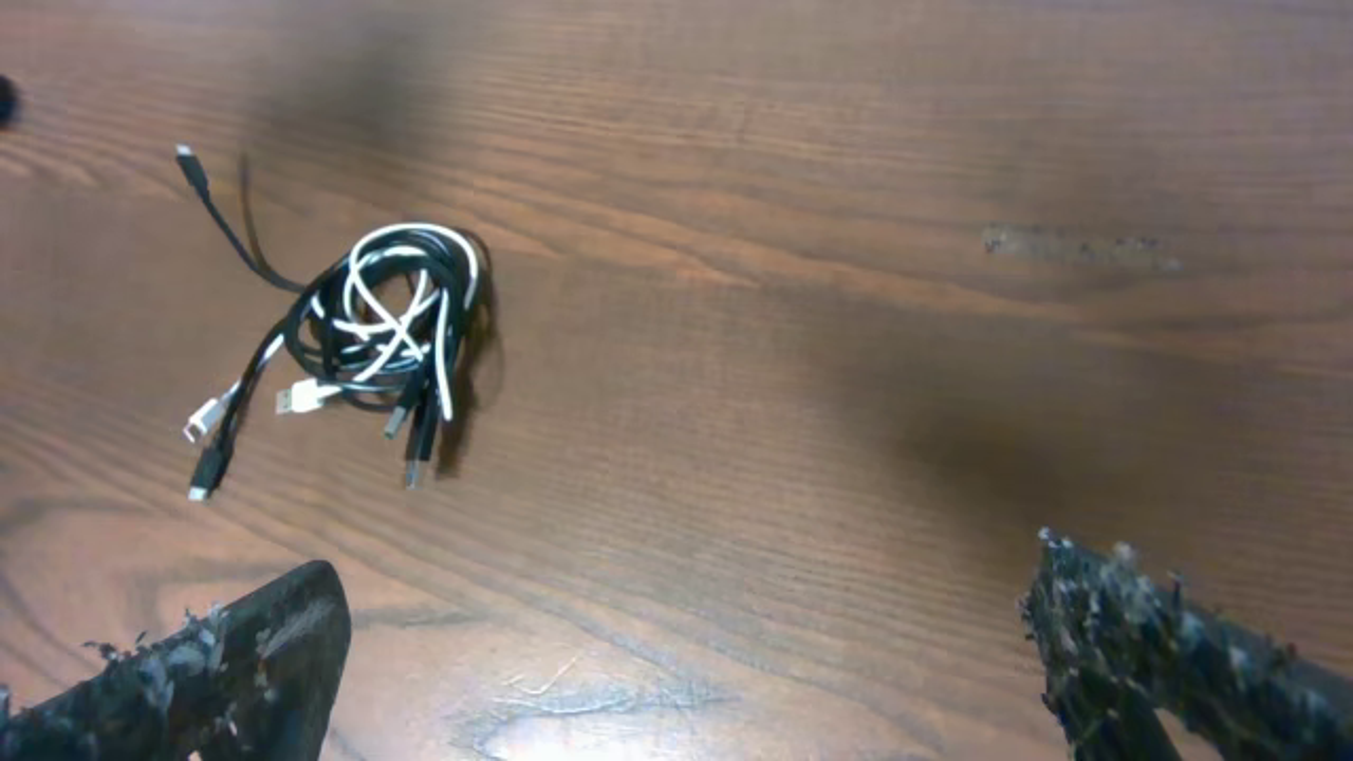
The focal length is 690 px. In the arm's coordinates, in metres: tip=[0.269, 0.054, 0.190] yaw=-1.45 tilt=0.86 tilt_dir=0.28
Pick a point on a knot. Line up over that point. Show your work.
Knot: at (381, 318)
Where the gripper would land: (759, 664)
Offset right in the image ≈ -0.177 m
Offset up in the image ≈ 0.155 m
Image right, in the arm's axes = (cos(yaw), sin(yaw)) = (cos(-1.45), sin(-1.45)) = (0.121, -0.993)
Image up, in the arm's axes = (-sin(yaw), cos(yaw)) = (0.993, 0.121)
Move = offset right * image right + offset up * image up = -0.177 * (0.121, -0.993) + 0.155 * (0.993, 0.121) = (0.132, 0.195) m
New position = tip + move = (0.269, 0.054) + (0.132, 0.195) = (0.401, 0.249) m
Distance to move = sqrt(0.132^2 + 0.195^2) = 0.235 m
Lined up already (within 0.02 m)? 0.235 >= 0.02, so no
